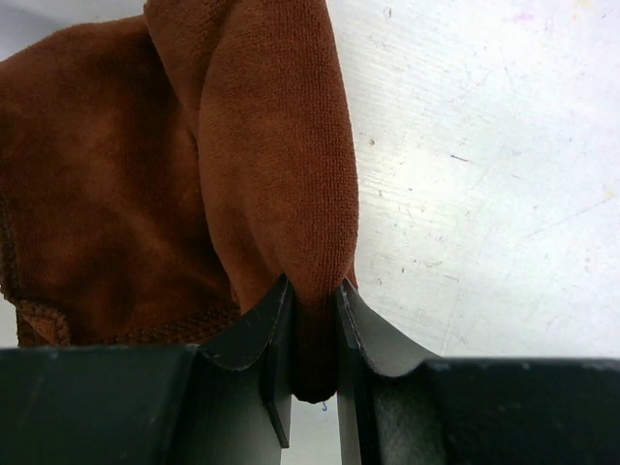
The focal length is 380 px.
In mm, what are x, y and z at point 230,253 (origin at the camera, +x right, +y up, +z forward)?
(-35, -6, 151)

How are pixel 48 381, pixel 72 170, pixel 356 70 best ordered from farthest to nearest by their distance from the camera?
pixel 356 70 > pixel 72 170 > pixel 48 381

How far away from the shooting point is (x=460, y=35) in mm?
199

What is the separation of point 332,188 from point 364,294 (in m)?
0.087

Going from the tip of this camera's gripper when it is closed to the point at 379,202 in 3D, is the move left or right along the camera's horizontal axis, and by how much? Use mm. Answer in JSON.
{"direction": "right", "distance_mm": 33}

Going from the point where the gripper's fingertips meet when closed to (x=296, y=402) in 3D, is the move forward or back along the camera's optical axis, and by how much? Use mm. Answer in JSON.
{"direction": "forward", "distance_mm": 49}

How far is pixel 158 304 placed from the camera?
0.541 ft

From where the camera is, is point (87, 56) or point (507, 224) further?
point (507, 224)

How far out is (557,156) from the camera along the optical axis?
210 mm

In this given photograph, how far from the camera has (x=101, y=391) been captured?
3.2cm

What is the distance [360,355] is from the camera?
7.5 cm

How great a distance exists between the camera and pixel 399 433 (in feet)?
0.136

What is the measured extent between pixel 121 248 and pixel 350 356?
12.4 centimetres

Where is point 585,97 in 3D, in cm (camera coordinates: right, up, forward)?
(15.0, 7.9, 21.0)

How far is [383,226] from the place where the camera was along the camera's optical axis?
0.199 meters

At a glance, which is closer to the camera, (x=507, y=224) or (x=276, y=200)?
(x=276, y=200)

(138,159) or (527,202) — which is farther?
(527,202)

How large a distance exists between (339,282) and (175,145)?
0.311 feet

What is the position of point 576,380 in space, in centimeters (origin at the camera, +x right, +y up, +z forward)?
(2.2, -1.2, 3.2)

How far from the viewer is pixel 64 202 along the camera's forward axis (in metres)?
0.152

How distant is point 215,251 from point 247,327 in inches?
3.27

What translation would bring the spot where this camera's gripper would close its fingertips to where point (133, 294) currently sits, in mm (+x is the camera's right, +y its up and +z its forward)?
(-78, -6, 13)

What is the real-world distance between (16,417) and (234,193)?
116 millimetres

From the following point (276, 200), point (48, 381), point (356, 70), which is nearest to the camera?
point (48, 381)

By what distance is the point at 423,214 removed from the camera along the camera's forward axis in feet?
0.661

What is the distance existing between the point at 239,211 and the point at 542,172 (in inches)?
6.69

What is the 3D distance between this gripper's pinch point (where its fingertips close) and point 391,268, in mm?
65
